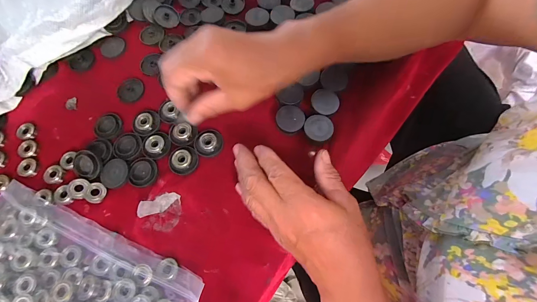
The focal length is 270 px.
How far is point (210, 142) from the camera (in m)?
0.303
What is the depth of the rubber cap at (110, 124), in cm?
32.5
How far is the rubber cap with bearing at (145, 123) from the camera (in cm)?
32.2
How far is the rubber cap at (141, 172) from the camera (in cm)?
30.2
